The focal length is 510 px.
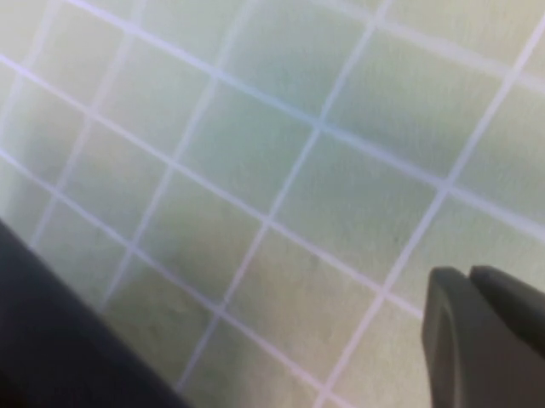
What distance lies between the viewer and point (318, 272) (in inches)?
7.70

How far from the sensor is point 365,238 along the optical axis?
0.619 feet

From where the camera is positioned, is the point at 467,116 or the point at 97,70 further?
the point at 97,70

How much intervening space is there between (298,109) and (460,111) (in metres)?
0.061

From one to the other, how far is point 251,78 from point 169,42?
1.91 inches

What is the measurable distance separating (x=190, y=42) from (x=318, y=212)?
9.9 centimetres

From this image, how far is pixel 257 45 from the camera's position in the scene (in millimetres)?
217

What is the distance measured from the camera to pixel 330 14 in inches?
8.06

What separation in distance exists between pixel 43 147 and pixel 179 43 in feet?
0.298

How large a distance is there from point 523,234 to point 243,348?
0.111 meters

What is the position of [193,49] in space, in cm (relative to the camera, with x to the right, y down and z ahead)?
(-3.4, -7.4, 23.1)

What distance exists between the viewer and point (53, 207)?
0.848 ft

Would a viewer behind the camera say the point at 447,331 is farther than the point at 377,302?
No

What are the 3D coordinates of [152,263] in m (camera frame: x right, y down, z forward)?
(-0.053, 0.021, 0.230)

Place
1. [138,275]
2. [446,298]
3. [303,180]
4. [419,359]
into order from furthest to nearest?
1. [138,275]
2. [303,180]
3. [419,359]
4. [446,298]

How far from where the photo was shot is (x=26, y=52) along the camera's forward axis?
27.7 cm

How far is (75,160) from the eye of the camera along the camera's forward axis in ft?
0.837

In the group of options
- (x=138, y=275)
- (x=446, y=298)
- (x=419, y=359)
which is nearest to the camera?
(x=446, y=298)

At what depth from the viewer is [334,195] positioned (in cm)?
19.6

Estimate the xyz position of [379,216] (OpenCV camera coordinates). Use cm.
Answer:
(3.9, 0.0, 18.7)

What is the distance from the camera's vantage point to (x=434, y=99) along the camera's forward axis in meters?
0.183

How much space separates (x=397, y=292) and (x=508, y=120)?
69mm

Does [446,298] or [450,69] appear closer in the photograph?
[446,298]
